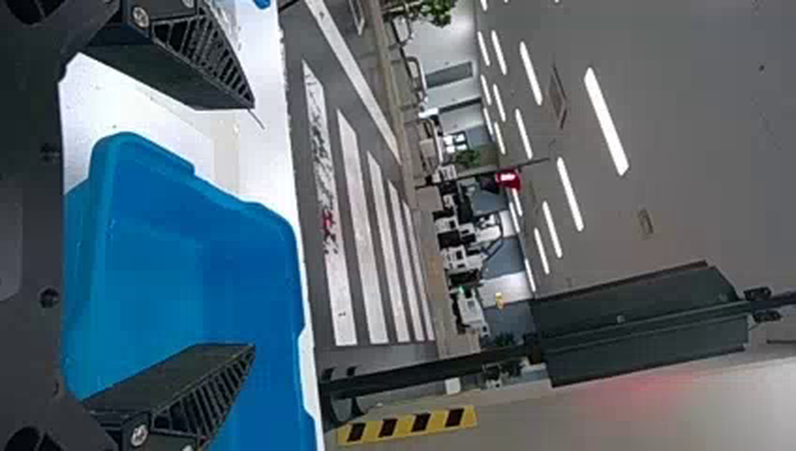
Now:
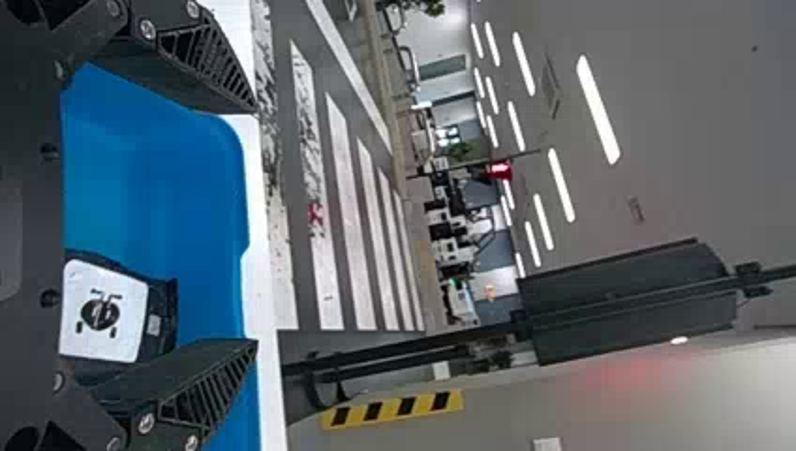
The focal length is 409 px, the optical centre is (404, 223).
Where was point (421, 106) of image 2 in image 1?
[428, 113]
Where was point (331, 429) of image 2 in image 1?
[348, 444]
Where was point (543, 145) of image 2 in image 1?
[551, 154]
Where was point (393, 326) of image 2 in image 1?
[404, 337]
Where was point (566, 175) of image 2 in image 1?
[574, 184]
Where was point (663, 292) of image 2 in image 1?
[674, 316]
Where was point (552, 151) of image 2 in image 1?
[561, 160]
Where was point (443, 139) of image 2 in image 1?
[451, 146]
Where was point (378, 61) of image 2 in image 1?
[385, 71]
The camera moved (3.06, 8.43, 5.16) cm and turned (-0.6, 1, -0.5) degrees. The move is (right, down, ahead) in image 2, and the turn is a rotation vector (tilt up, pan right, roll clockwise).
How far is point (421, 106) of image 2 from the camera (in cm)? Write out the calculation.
Same point in image 1: (428, 113)
Lens distortion: small
With the camera's turn undone = (428, 113) rotated by (0.6, -1, 0.5) degrees = (422, 109)
Shift in y = 109 − 106 = 3 px, too small to triangulate
Estimated depth ≈ 867.6 cm
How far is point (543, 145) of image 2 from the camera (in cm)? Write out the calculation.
Same point in image 1: (551, 154)
Lens distortion: small
With the camera's turn undone = (551, 154) rotated by (0.6, -1, 0.5) degrees = (544, 151)
Shift in y = 151 − 145 = 6 px, too small to triangulate
Estimated depth ≈ 682.0 cm
